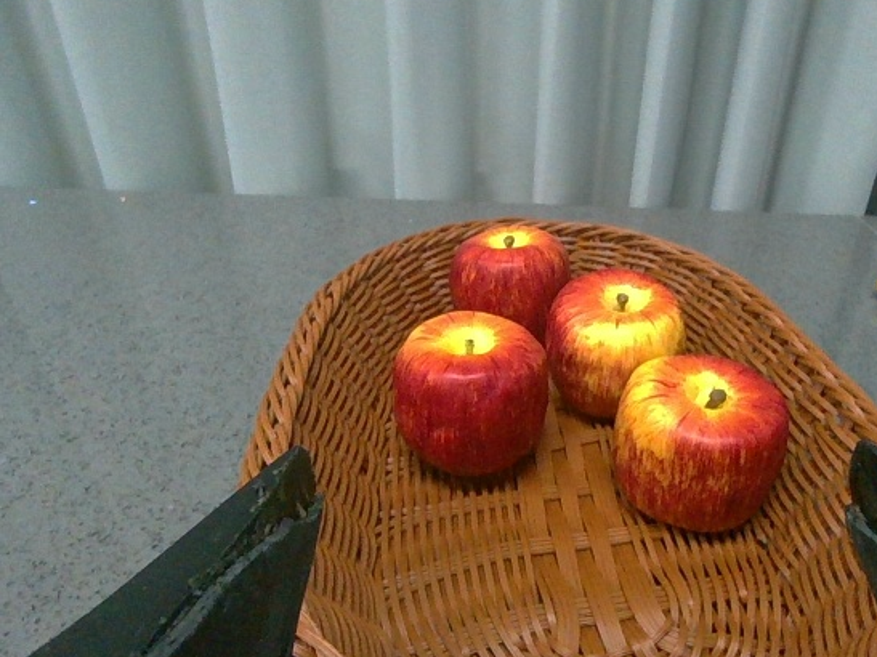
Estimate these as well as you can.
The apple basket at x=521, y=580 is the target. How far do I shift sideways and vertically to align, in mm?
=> Left 5 mm, down 142 mm
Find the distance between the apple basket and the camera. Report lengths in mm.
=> 247 mm
